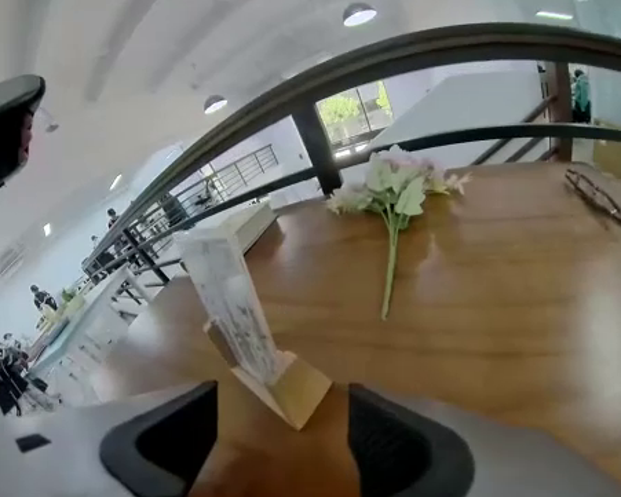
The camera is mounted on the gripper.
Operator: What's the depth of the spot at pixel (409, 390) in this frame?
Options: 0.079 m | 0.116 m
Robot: 0.116 m
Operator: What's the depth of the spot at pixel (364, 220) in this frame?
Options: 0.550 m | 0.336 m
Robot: 0.336 m
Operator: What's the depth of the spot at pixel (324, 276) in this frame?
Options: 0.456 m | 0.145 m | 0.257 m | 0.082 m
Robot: 0.257 m
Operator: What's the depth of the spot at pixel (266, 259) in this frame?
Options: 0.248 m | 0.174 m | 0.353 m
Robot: 0.353 m
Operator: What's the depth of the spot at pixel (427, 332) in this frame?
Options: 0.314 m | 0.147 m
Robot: 0.147 m
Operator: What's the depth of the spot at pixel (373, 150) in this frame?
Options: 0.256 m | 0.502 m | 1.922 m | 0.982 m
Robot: 0.502 m
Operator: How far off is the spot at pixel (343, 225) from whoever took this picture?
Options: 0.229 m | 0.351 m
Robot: 0.351 m
